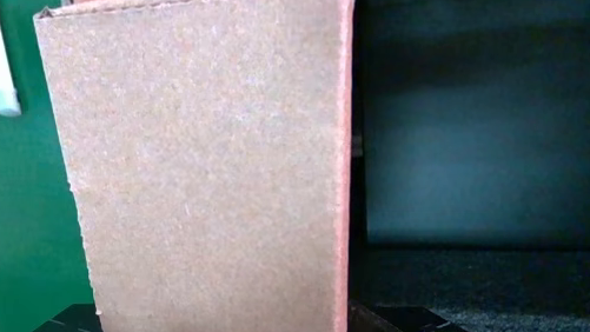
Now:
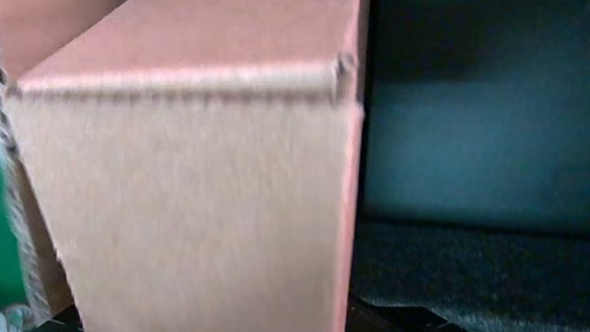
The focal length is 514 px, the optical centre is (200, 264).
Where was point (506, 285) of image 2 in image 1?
[491, 290]
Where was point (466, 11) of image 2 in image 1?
[432, 74]
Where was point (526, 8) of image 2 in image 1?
[479, 70]
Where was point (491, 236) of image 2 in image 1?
[478, 252]
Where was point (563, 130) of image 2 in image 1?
[525, 160]
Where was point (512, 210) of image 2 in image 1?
[494, 229]
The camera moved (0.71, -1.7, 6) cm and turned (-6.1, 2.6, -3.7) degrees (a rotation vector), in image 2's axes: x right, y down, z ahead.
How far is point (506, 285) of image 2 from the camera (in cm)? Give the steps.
In image 1: (491, 290)
Lens distortion: small
Without the rotation = (491, 290) rotated by (6.1, -2.6, 3.7) degrees = (460, 253)
Shift in x = 460 − 506 = -46 px
Pixels from centre = 460 − 200 = 260 px
Depth = (focal length × move right − pixels from centre × move ahead) / shift = (514 × 0.71 − 260 × 6) / (-46) = (364.94 − 1560) / (-46) = -1195.06 / (-46) = 26.0 cm
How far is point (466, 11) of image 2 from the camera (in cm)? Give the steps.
In image 1: (432, 74)
Lens distortion: small
Without the rotation = (432, 74) rotated by (6.1, -2.6, 3.7) degrees = (428, 29)
Shift in x = 428 − 466 = -38 px
Pixels from centre = 428 − 200 = 228 px
Depth = (focal length × move right − pixels from centre × move ahead) / shift = (514 × 0.71 − 228 × 6) / (-38) = (364.94 − 1368) / (-38) = -1003.06 / (-38) = 26.4 cm
